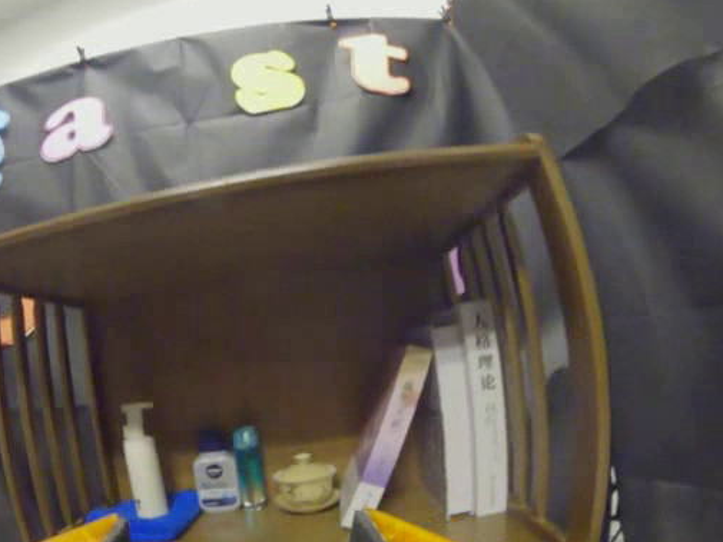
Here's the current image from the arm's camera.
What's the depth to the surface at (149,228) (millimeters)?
352 millimetres

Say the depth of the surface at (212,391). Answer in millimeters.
604 millimetres

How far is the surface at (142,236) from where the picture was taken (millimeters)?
370 millimetres

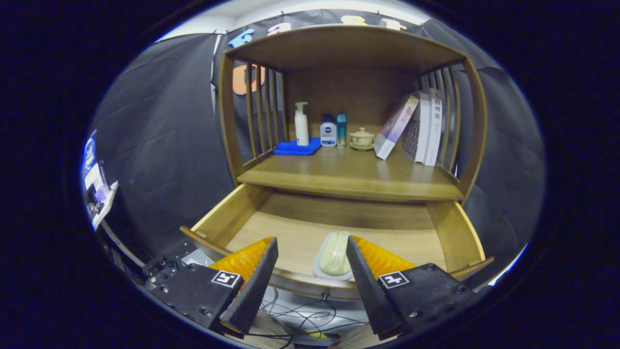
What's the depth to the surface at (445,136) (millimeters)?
294 millimetres

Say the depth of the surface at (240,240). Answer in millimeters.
310 millimetres

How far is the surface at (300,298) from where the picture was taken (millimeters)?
566 millimetres

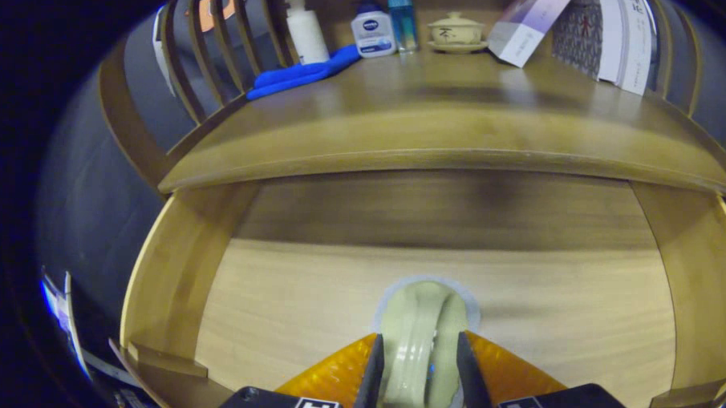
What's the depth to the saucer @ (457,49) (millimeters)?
278 millimetres

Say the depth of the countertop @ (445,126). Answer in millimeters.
137 millimetres

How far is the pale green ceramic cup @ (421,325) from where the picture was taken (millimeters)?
131 millimetres

